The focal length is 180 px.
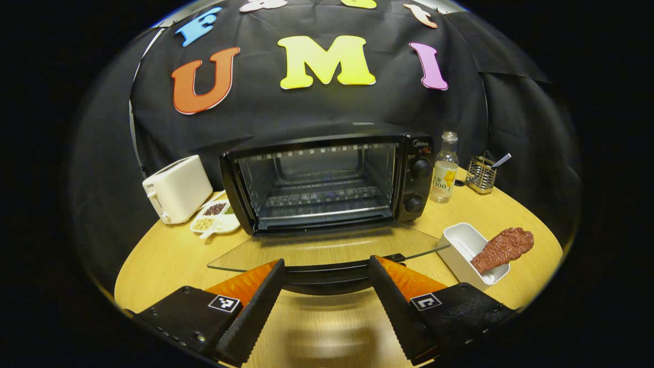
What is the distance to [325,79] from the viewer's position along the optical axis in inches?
18.27

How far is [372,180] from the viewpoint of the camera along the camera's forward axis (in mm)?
374

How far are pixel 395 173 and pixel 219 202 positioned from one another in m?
0.44

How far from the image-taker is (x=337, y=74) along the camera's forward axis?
46.1cm

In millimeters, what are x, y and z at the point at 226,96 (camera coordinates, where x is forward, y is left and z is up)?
(435, 328, 325)

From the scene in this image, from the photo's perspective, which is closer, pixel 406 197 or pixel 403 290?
pixel 403 290

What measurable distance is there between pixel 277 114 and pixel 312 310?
21.63 inches

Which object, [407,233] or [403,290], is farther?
[407,233]

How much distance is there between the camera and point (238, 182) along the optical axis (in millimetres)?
239

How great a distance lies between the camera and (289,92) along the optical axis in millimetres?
468

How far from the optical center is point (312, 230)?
0.929ft

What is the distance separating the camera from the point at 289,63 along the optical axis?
1.401ft

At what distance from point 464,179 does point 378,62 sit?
53.1 centimetres

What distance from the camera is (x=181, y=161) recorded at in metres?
0.42

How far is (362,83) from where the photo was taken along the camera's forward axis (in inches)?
18.85

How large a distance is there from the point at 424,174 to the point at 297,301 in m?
0.27

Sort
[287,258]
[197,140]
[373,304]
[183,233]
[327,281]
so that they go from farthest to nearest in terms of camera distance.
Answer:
1. [197,140]
2. [183,233]
3. [287,258]
4. [373,304]
5. [327,281]

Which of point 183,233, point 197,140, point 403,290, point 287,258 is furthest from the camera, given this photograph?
point 197,140

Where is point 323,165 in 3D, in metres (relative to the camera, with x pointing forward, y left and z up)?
(0.478, 0.011, 0.056)

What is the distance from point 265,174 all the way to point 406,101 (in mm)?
541

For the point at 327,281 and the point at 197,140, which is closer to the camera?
the point at 327,281

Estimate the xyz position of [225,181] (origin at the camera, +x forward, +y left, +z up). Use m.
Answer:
(0.232, 0.152, 0.005)

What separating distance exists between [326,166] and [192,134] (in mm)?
490
